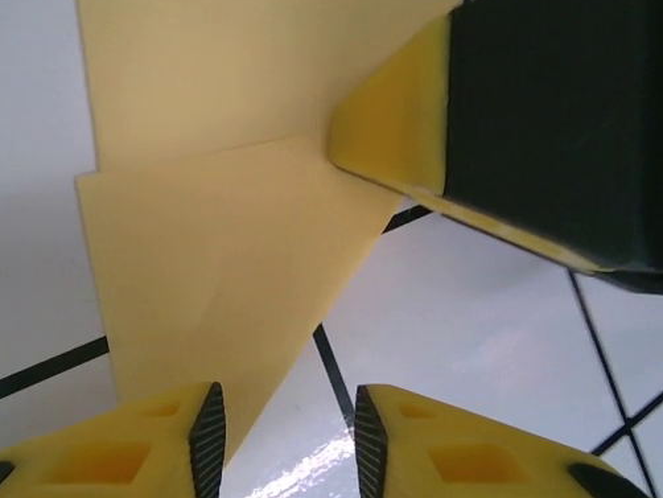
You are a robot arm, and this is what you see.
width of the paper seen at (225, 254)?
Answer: 72 millimeters.
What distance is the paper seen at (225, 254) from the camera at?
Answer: 137 millimeters.
